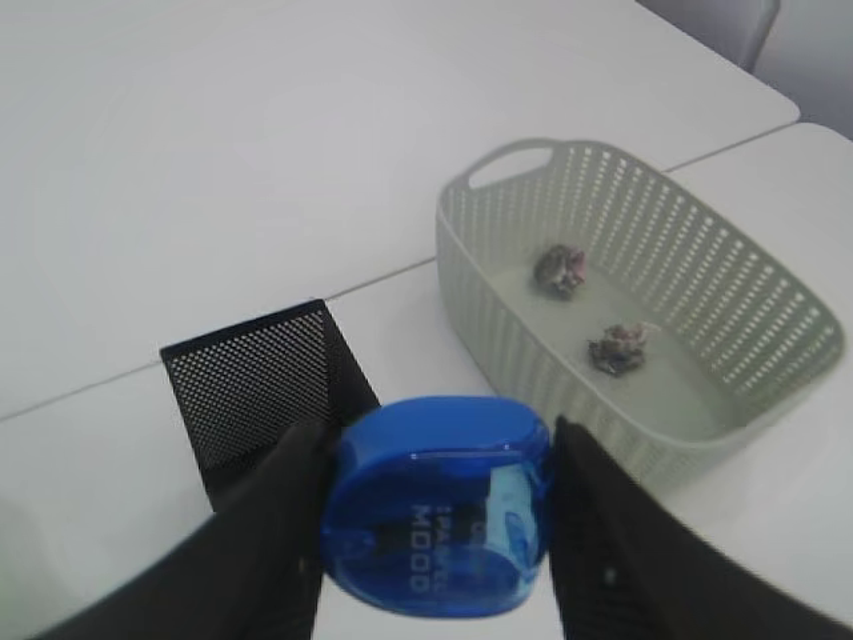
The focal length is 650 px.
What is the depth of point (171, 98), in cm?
58.3
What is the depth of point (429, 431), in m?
0.106
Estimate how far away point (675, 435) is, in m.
0.389
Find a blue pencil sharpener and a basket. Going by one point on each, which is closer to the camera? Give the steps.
Blue pencil sharpener: pixel (433, 502), depth ≈ 10.2 cm
Basket: pixel (748, 335), depth ≈ 38.8 cm
Comparison: 10.2 < 38.8
Closer to the camera: blue pencil sharpener
